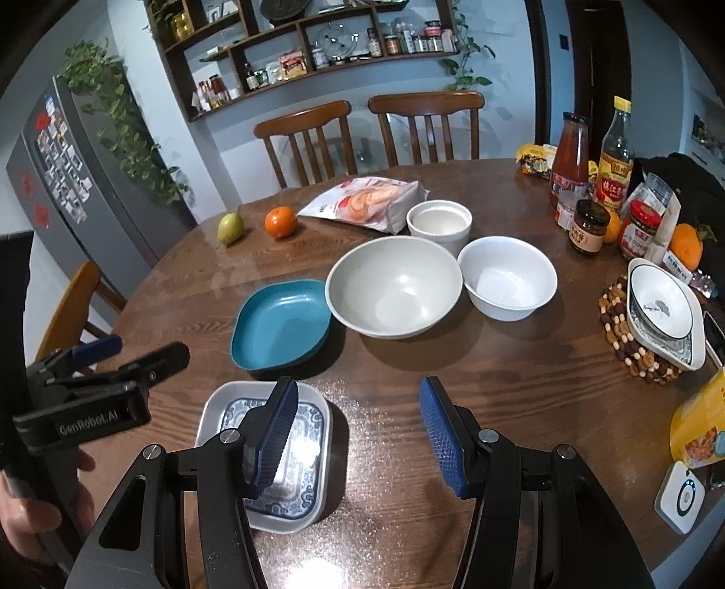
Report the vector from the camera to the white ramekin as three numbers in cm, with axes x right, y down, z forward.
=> (10.9, -12.3, 35.9)
